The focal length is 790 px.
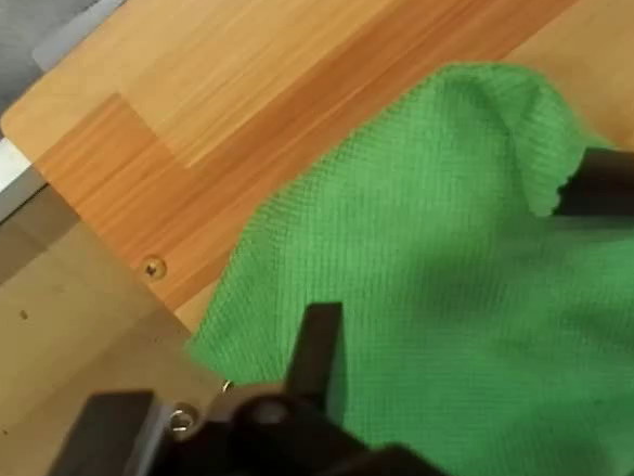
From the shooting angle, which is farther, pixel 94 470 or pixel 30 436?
pixel 30 436

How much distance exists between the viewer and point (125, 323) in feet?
1.210

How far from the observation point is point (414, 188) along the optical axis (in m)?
0.197

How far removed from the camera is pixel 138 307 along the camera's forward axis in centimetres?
36.5

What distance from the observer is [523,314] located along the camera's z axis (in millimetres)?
203

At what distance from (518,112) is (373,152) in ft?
0.123

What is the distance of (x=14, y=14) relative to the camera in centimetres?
85.6

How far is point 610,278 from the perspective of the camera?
199mm

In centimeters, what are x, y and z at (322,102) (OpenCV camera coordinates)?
(0.2, -3.8, 22.7)

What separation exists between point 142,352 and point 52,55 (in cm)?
15.7

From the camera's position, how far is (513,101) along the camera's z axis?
0.189 meters

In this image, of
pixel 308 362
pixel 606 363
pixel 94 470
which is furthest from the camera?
pixel 606 363

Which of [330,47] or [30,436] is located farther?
[30,436]

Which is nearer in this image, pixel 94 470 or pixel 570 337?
pixel 94 470

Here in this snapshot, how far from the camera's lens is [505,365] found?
205 mm

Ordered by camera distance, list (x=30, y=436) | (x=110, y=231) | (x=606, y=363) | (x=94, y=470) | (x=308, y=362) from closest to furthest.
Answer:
(x=94, y=470), (x=308, y=362), (x=606, y=363), (x=110, y=231), (x=30, y=436)

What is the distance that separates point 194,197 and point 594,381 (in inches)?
4.99

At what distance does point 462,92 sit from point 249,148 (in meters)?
0.069

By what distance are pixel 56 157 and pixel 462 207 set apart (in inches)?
4.91

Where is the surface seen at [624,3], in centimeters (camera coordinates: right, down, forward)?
(8.1, -6.2, 20.2)

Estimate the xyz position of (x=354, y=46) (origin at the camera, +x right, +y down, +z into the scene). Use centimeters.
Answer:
(1.1, -5.3, 22.0)

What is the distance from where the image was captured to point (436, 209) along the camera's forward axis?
197 mm

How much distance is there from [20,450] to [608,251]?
1.015ft
